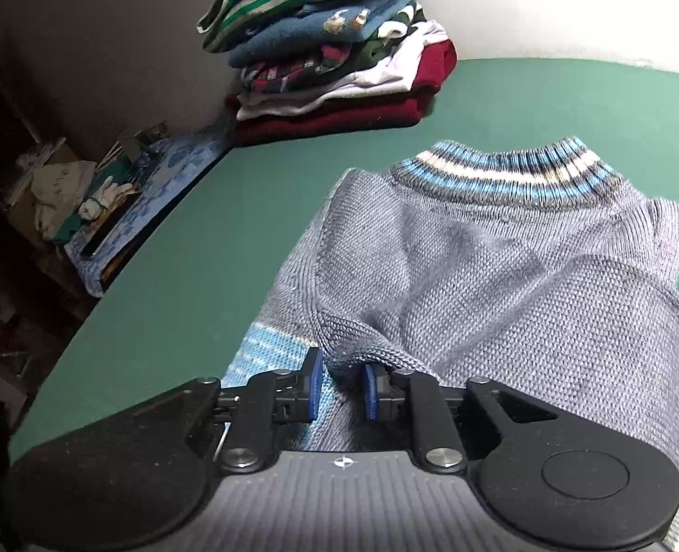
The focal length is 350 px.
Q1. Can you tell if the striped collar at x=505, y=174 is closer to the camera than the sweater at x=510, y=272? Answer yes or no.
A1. No

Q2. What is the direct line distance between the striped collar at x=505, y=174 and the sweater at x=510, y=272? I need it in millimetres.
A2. That's roughly 75 millimetres.

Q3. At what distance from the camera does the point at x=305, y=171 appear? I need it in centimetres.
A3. Looks like 34.2 centimetres.

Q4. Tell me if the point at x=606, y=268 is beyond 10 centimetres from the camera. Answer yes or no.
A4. Yes

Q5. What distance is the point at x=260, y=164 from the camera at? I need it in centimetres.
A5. 40.3 centimetres from the camera.

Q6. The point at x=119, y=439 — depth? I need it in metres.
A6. 0.057 metres from the camera.

